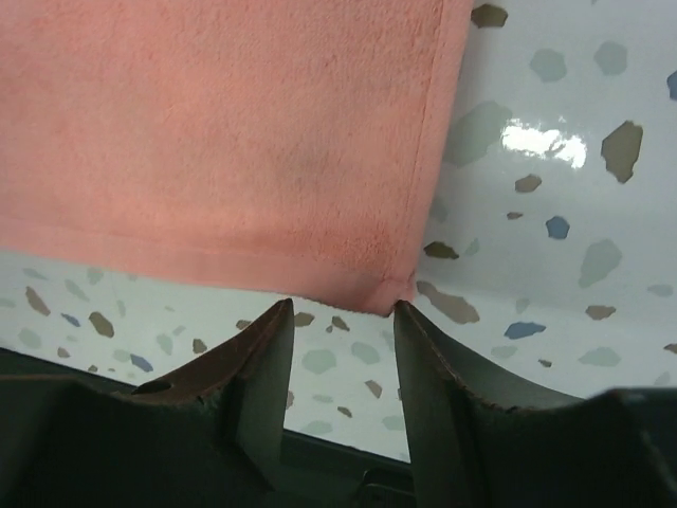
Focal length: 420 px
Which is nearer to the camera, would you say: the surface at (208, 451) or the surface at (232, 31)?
In this photo, of the surface at (208, 451) and the surface at (232, 31), the one closer to the camera is the surface at (208, 451).
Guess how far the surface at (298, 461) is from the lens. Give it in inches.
The surface at (298, 461) appears at a camera distance of 10.5 inches.
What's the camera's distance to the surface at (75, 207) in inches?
The picture puts the surface at (75, 207) at a depth of 7.2 inches.
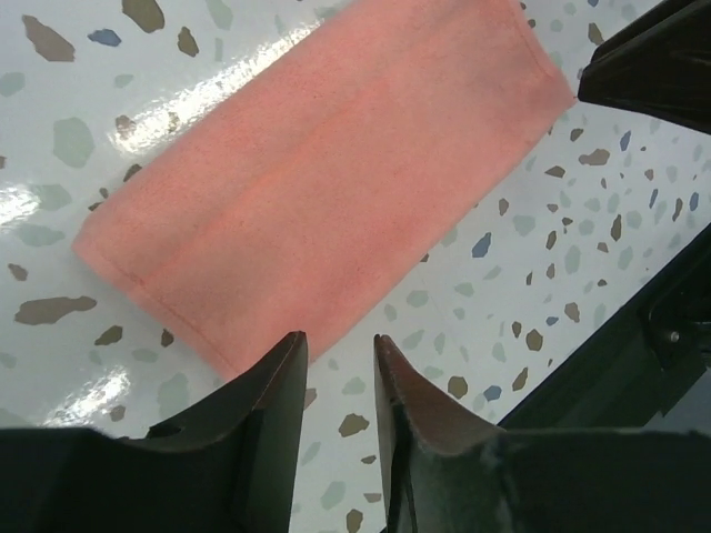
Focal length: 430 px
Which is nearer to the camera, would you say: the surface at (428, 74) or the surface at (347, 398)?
In this photo, of the surface at (428, 74) and the surface at (347, 398), the one closer to the camera is the surface at (428, 74).
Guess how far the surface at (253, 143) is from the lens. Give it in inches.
The surface at (253, 143) appears at a camera distance of 7.5 inches.
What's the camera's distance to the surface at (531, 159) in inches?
The picture puts the surface at (531, 159) at a depth of 11.4 inches.
